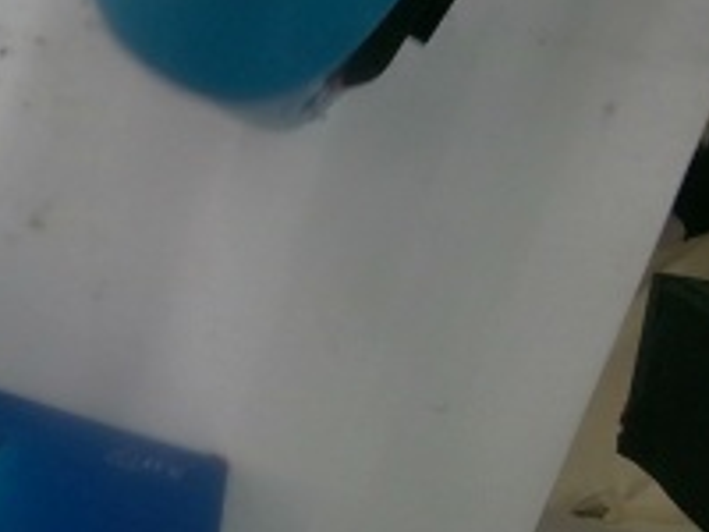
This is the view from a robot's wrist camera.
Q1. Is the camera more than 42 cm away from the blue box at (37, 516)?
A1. nope

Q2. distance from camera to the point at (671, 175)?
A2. 36.1 cm

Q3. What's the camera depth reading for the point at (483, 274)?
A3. 35.8 cm

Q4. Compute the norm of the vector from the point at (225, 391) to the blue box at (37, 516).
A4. 11.8 cm

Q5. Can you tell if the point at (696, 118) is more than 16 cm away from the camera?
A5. yep

